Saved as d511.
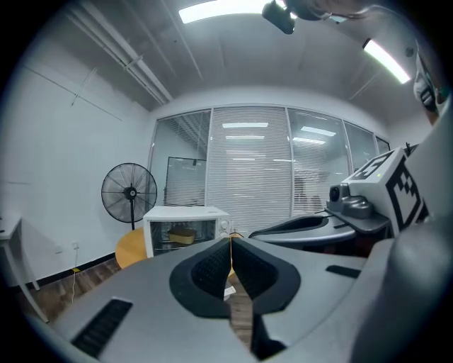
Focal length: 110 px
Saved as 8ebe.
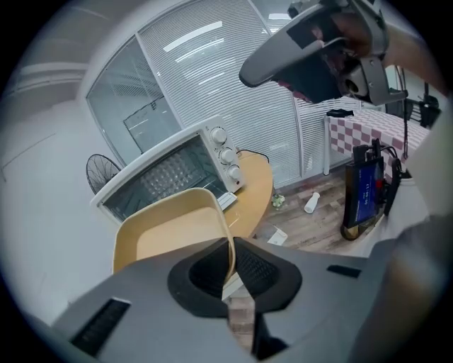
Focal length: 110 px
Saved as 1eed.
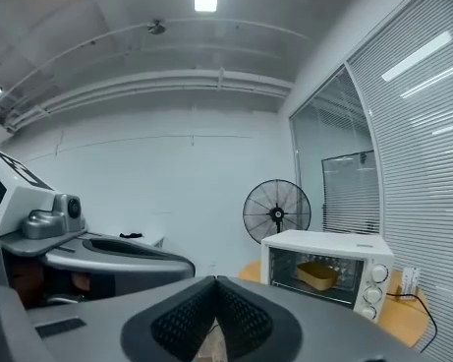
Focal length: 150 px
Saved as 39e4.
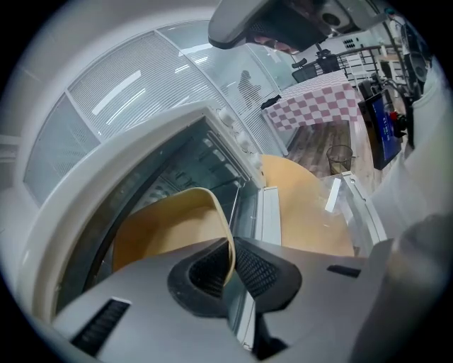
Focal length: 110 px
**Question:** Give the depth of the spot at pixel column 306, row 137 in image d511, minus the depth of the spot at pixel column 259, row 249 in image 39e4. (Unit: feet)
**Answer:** 3.7 ft.

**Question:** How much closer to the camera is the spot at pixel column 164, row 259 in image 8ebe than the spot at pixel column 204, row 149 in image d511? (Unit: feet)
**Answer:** 4.5 ft.

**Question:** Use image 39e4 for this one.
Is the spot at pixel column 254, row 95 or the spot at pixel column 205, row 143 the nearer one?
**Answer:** The spot at pixel column 205, row 143.

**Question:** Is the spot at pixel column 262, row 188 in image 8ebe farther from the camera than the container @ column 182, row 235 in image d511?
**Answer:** Nope.

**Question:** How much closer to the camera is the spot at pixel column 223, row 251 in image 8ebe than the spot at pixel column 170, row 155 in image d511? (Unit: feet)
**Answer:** 4.8 ft.

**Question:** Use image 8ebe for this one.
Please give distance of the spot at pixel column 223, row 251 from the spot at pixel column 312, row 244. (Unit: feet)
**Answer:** 3.5 ft.

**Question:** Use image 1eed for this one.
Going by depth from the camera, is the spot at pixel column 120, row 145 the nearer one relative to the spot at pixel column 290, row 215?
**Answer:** Nope.

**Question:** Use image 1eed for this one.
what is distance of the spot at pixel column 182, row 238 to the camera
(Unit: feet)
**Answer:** 5.9 ft.

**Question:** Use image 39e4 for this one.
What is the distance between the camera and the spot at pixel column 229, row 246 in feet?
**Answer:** 0.3 ft.

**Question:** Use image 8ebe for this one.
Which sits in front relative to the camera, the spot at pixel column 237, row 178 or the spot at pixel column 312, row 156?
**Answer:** The spot at pixel column 237, row 178.

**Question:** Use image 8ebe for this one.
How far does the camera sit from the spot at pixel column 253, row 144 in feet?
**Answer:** 3.4 ft.

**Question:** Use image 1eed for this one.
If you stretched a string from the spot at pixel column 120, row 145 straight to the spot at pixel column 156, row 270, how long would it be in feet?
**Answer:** 7.9 ft.

